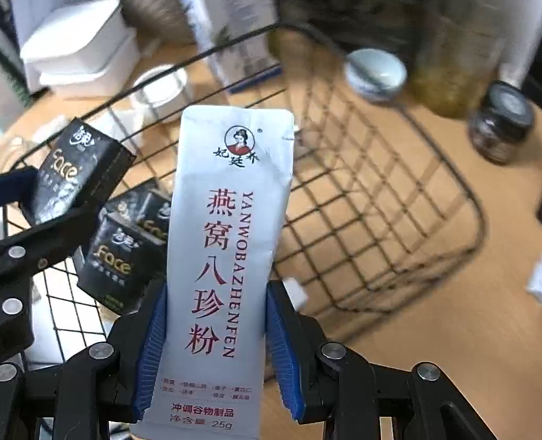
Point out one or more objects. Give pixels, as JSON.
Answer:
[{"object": "wire basket", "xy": [414, 220]}]

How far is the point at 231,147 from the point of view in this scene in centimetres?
12.9

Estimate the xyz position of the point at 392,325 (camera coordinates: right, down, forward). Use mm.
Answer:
(99, 83, 238)

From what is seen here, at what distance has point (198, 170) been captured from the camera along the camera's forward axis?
12.4 centimetres

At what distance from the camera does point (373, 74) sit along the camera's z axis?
11.95 inches

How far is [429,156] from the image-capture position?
29.2cm

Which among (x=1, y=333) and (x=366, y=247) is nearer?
(x=1, y=333)

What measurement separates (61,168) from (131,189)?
0.104 m

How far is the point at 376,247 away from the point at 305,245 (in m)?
0.060

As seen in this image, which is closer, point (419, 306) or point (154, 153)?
point (419, 306)

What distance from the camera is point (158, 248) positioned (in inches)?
7.88

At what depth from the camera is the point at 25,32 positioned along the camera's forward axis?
298 millimetres

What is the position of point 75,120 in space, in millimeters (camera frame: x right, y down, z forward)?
(-97, -51, 137)

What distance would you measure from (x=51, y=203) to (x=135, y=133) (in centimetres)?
17.7

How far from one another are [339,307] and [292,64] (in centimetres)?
27.4

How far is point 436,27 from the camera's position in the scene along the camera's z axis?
23.0 centimetres

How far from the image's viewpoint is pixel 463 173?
282mm
